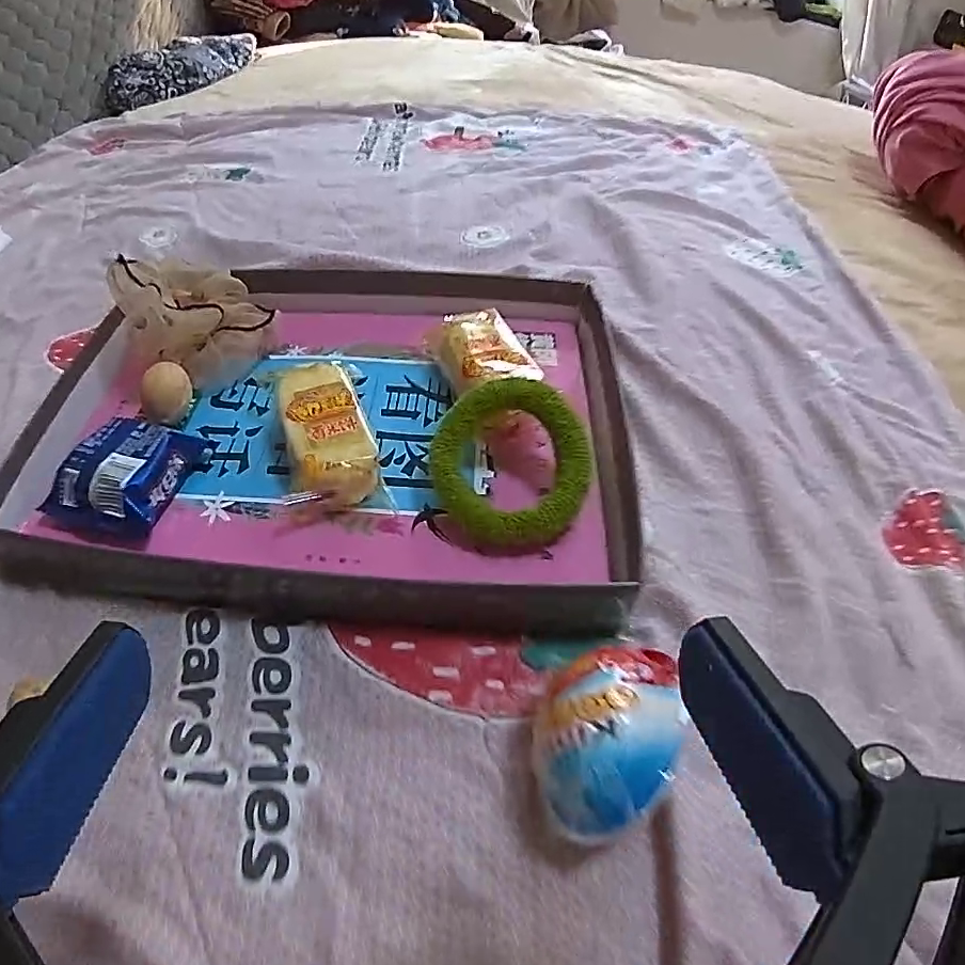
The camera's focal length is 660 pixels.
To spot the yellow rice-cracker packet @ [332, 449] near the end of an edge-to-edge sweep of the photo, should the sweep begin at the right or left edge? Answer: right
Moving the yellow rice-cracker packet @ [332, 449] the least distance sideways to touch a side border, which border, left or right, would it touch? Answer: left
